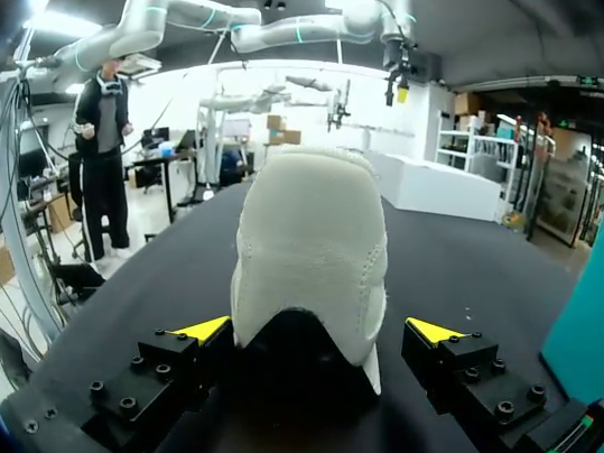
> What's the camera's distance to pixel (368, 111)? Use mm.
4281 mm.
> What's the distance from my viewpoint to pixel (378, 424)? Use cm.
8.6 cm.
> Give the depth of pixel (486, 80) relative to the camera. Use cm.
256.4 cm.
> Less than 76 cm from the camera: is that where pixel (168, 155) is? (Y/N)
N.
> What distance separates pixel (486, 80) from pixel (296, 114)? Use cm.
365.8 cm.
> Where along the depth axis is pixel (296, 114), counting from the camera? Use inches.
165.2 in.
